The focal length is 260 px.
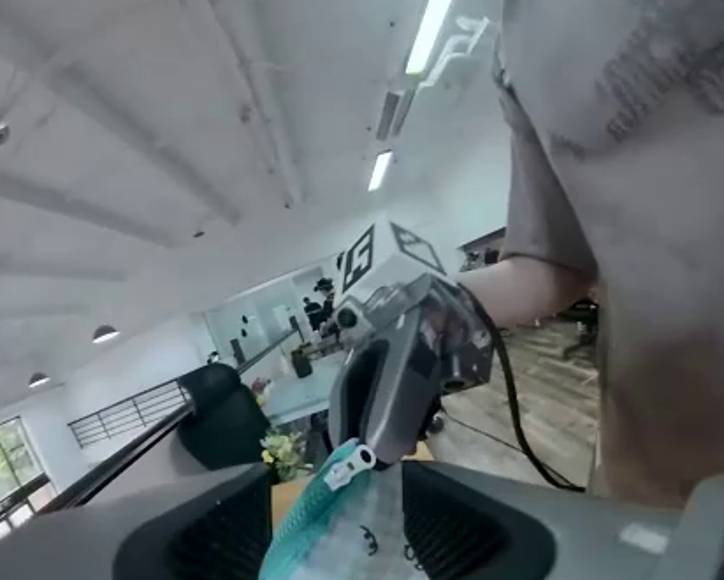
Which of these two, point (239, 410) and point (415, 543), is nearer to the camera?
point (415, 543)

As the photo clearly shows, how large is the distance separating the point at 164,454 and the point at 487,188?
4.900 m

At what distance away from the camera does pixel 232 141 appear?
3.105 metres

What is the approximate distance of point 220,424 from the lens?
88.9 cm

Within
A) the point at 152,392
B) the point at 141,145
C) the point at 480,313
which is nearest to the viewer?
the point at 480,313

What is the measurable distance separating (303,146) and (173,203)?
7.525 ft

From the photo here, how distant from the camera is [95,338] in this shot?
11.225 feet

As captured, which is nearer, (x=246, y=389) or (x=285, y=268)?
(x=246, y=389)

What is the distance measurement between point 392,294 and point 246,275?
5.665m

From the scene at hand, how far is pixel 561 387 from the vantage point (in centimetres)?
183.8

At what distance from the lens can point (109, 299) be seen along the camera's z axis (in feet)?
14.245

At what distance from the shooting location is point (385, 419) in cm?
12.2

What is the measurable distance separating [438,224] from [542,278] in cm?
592.1

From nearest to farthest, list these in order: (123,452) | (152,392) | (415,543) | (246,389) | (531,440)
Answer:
(415,543) → (123,452) → (246,389) → (531,440) → (152,392)

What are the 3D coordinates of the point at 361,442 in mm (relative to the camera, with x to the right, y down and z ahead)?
(0, 75, 117)

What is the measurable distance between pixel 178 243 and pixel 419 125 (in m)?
5.065

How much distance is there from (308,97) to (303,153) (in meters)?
1.175

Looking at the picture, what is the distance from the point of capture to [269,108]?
2524 millimetres

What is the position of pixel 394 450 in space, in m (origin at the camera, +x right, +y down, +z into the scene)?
(0.018, 0.081, 0.119)

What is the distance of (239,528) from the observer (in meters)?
0.055

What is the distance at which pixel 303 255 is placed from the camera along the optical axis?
5.529 m

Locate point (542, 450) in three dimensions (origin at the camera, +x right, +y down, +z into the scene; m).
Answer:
(1.166, 0.959, 1.311)

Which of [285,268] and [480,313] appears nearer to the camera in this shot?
[480,313]
